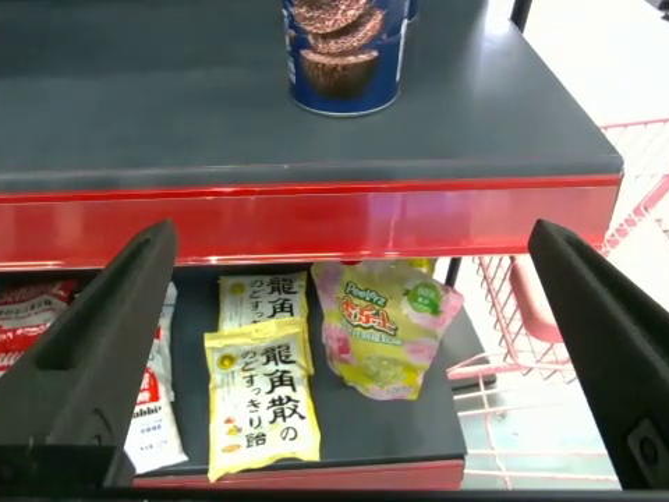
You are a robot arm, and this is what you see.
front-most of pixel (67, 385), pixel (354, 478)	pixel (67, 385)
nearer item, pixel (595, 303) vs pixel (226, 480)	pixel (595, 303)
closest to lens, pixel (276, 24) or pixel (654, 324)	pixel (654, 324)
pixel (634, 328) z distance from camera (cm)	8.7
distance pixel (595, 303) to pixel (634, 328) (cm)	0.9
